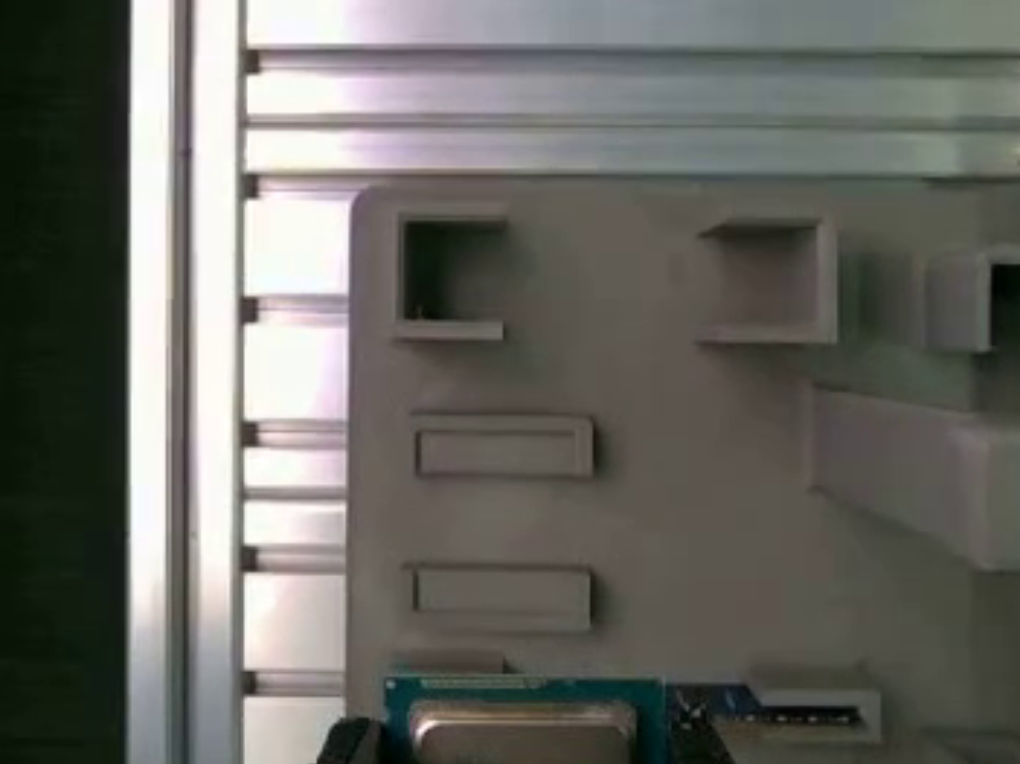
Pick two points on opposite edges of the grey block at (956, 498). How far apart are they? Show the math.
Real size ~ 2.7 cm
Opposite edges: (949, 546), (970, 414)
Size in the image = sqrt((970 - 949)**2 + (546 - 414)**2) = 134 px
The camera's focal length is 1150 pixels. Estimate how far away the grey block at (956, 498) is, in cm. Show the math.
Depth = focal length * real size / size in the image = 1150 * 2.7 / 134 = 23.2 cm
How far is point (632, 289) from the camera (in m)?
0.36
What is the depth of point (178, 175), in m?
0.37
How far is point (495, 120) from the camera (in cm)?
36.9
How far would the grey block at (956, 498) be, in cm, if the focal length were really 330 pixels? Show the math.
Depth = focal length * real size / size in the image = 330 * 2.7 / 134 = 6.6 cm
